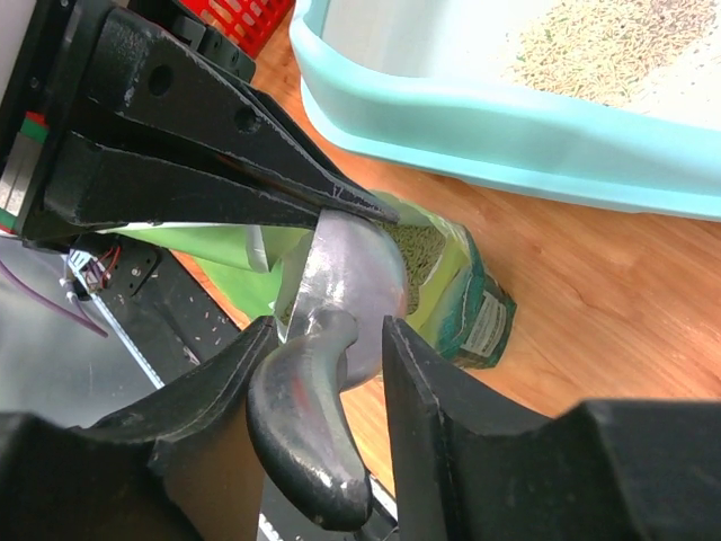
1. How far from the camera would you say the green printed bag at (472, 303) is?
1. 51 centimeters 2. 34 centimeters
2. 34 centimeters
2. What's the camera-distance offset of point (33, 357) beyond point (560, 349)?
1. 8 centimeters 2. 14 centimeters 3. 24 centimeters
3. 24 centimeters
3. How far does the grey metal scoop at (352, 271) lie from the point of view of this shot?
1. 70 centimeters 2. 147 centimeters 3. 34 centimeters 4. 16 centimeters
4. 16 centimeters
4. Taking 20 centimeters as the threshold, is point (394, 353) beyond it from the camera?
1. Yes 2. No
2. No
